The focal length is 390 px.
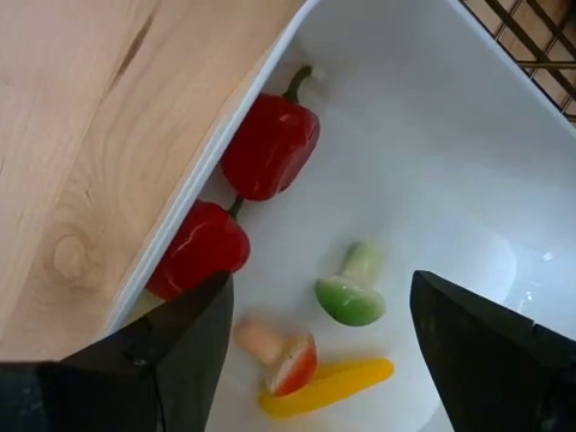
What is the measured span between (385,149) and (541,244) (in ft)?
0.318

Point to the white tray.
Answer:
(463, 155)

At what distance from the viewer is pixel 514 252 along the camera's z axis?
209mm

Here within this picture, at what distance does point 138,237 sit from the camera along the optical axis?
0.142 m

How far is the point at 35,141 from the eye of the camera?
0.123 metres

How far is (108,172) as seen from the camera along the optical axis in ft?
0.436

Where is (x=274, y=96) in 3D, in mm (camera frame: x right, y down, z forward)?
(-5, -41, 134)

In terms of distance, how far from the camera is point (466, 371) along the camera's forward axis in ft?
0.236

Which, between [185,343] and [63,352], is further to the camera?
[63,352]

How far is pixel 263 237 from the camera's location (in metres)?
0.160

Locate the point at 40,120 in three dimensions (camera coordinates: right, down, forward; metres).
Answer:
(-0.080, -0.031, 0.122)

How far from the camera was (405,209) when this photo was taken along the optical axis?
18.1 cm

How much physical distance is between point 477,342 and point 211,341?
52 mm

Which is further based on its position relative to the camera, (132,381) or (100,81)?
(100,81)

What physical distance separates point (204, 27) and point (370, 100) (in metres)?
0.069

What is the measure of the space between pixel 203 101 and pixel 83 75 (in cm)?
3.9

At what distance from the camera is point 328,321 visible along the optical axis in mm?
181

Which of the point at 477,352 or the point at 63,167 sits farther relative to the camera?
the point at 63,167
